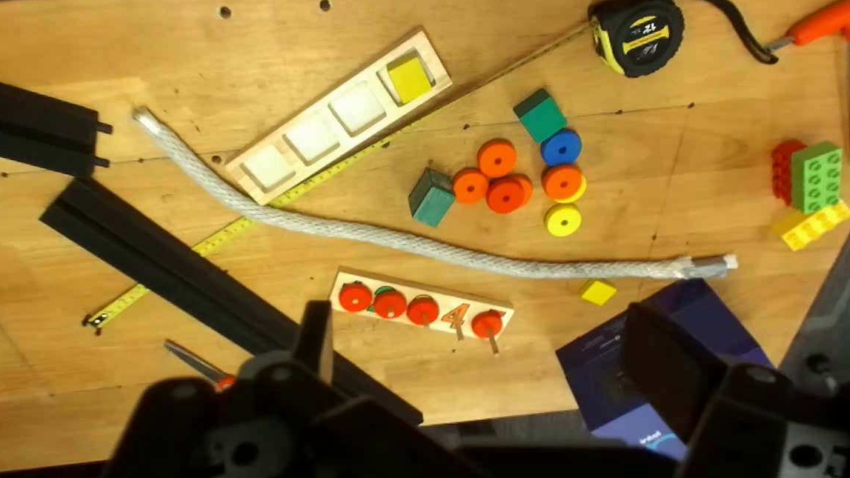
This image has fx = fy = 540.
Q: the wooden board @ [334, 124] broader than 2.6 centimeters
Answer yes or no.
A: Yes.
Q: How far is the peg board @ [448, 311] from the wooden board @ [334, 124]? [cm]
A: 26.8 centimeters.
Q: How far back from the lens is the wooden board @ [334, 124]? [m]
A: 0.489 meters.
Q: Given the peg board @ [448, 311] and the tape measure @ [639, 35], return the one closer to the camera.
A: The tape measure.
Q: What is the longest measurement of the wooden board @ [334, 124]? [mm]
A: 219 millimeters.
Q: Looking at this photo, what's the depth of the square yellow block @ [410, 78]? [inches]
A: 18.3 inches.
